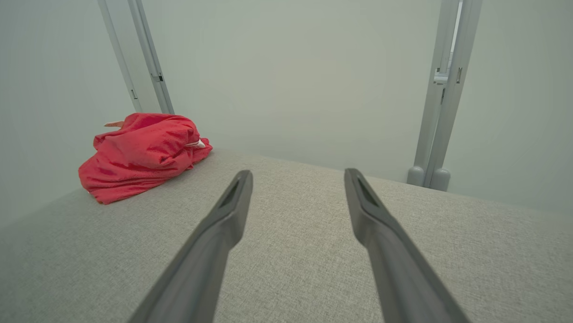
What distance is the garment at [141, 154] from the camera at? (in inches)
Around 14.5 inches.
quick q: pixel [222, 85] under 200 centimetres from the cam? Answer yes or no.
Yes.
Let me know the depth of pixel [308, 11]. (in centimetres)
Somewhere near 53.6 centimetres.
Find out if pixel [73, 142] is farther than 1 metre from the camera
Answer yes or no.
No.
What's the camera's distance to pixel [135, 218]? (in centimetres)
32.9 centimetres, roughly.
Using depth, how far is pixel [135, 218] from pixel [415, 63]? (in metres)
~0.597 metres
